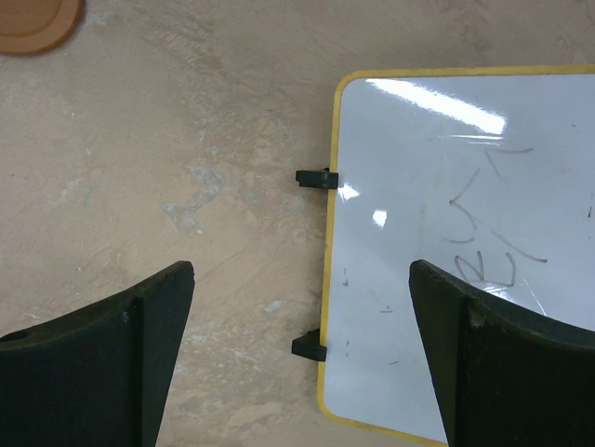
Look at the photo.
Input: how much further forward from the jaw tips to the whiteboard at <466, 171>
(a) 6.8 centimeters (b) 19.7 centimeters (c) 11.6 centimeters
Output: c
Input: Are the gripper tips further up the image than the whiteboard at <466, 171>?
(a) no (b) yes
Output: a
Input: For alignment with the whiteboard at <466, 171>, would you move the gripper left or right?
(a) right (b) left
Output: a
